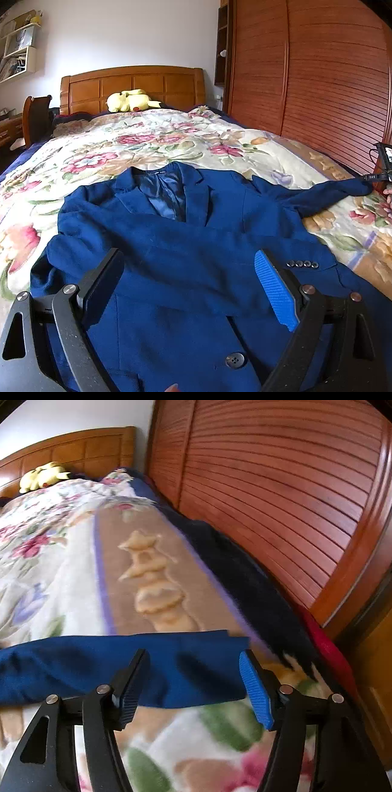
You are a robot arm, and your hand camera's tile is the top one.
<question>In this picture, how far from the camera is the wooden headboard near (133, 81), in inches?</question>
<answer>Approximately 54.4 inches.</answer>
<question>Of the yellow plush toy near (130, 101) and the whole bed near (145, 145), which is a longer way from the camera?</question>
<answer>The yellow plush toy.</answer>
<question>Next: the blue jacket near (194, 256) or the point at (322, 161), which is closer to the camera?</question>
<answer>The blue jacket near (194, 256).</answer>
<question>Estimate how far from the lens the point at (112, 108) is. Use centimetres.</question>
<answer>Approximately 126.1 centimetres.</answer>
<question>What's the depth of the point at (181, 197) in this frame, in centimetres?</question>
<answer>Approximately 38.1 centimetres.</answer>
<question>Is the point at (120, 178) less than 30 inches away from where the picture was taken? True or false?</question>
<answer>True.</answer>
